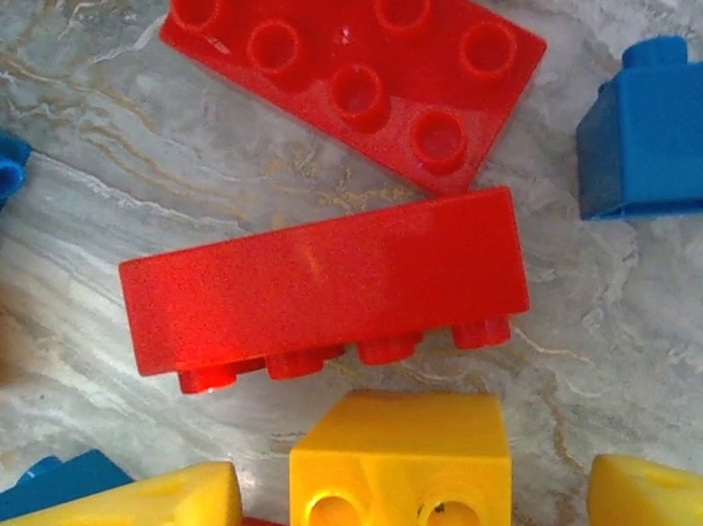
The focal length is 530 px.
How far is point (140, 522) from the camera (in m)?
0.069
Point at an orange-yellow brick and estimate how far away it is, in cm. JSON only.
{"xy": [403, 483], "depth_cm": 7.1}
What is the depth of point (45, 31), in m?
0.118
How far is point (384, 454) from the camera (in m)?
0.072
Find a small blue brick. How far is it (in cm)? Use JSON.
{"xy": [53, 483], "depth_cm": 10.5}
